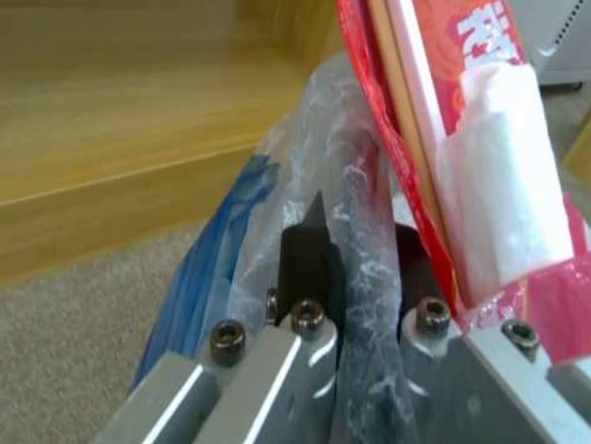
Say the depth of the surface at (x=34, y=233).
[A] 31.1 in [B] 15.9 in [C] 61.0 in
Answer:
B
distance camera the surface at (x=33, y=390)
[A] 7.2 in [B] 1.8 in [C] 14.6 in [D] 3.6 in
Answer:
C
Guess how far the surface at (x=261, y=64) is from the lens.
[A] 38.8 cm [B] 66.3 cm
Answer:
B
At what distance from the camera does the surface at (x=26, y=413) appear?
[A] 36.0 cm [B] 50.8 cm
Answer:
A
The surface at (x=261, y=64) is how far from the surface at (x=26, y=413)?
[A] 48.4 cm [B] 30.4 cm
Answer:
A
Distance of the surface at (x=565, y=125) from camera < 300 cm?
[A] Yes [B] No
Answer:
A
